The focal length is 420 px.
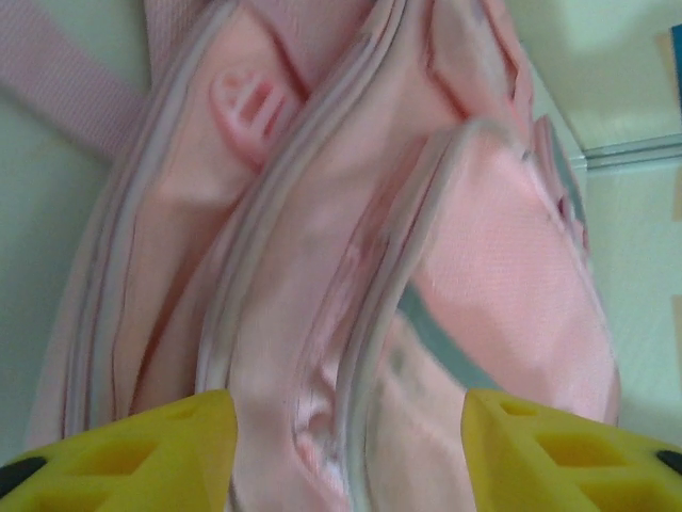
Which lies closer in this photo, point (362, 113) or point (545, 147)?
point (362, 113)

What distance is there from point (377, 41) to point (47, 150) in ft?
0.408

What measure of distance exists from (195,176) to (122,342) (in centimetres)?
5.2

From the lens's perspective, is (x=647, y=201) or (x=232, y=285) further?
(x=647, y=201)

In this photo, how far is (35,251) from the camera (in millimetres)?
129

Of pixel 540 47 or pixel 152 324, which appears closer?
pixel 152 324

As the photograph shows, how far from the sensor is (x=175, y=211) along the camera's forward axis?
120 millimetres

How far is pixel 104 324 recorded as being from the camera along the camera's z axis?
10.7 cm

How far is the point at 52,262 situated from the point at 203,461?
0.095 metres

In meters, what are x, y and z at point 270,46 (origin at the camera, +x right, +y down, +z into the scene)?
(-0.026, -0.075, 0.149)

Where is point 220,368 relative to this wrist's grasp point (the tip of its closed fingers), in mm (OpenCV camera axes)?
(-33, -5, 16)

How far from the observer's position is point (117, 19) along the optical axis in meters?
0.142

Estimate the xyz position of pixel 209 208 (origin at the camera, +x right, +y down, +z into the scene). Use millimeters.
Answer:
(-41, -14, 129)

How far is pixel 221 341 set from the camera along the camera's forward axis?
11.1 cm

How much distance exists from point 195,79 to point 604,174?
803 millimetres

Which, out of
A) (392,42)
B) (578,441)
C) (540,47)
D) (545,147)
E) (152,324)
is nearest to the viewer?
(578,441)

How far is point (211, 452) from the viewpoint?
0.259 ft

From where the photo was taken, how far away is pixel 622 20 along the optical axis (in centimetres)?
46.1

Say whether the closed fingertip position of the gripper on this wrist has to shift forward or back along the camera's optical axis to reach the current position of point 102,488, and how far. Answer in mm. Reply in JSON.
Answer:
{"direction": "back", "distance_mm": 35}

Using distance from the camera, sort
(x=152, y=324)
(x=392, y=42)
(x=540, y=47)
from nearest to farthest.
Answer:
(x=152, y=324) < (x=392, y=42) < (x=540, y=47)

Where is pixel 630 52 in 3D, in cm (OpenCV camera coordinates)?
(35.0, -24.5, 50.3)

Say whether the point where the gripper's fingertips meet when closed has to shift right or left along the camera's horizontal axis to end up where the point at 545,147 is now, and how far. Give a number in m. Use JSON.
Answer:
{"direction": "right", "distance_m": 0.148}

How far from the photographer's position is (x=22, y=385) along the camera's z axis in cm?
12.6

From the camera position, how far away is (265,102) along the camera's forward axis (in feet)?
0.478

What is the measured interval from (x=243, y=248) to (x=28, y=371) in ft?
0.257

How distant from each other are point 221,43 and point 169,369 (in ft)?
0.337

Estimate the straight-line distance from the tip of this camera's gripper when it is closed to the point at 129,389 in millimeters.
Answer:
59
